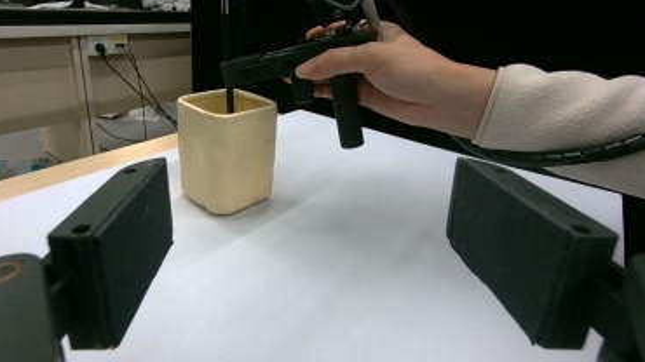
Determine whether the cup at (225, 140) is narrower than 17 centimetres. Yes.
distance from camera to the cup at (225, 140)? Maybe 34.3 centimetres.
